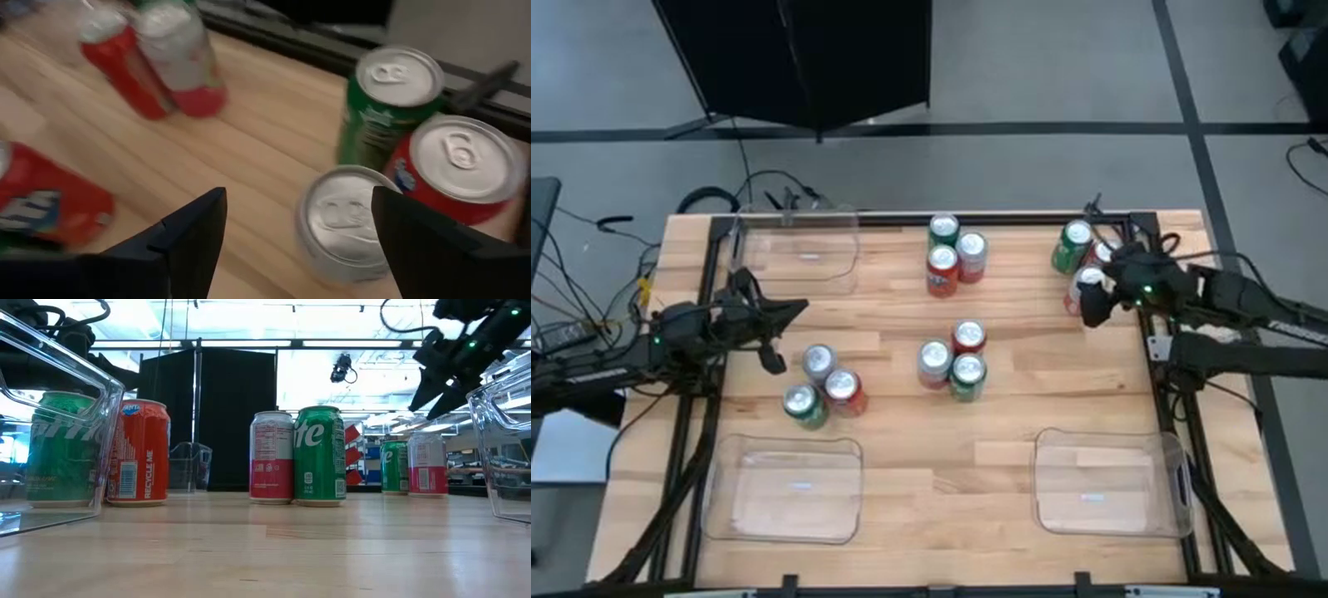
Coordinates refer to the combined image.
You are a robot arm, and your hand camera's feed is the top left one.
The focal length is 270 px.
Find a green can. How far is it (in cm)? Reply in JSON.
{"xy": [384, 108], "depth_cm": 17.5}
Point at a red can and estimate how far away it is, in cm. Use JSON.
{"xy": [455, 171], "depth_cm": 14.4}
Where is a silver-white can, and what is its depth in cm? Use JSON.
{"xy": [344, 220], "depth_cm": 14.5}
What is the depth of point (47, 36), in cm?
46.1
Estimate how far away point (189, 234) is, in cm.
6.9
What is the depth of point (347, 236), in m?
0.141
